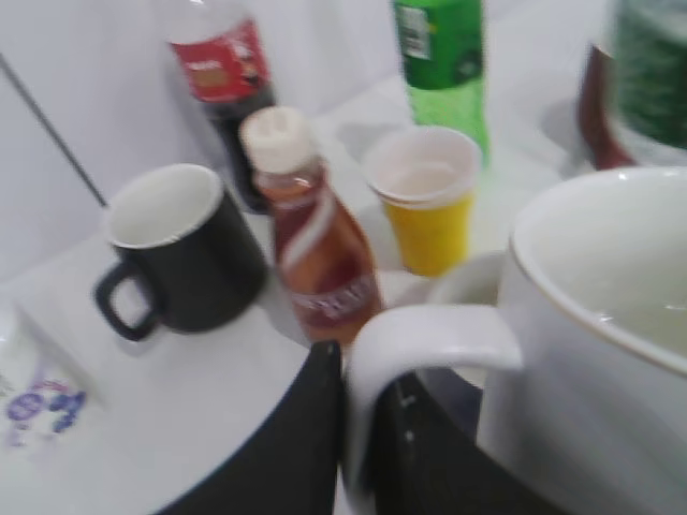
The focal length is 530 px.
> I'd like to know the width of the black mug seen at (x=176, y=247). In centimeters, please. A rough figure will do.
10 centimeters
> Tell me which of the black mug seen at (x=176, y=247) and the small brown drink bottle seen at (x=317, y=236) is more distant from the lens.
the black mug
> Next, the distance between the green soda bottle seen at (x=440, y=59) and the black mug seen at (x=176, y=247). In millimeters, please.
208 millimeters
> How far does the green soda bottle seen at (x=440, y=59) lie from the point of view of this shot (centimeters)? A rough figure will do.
35 centimeters
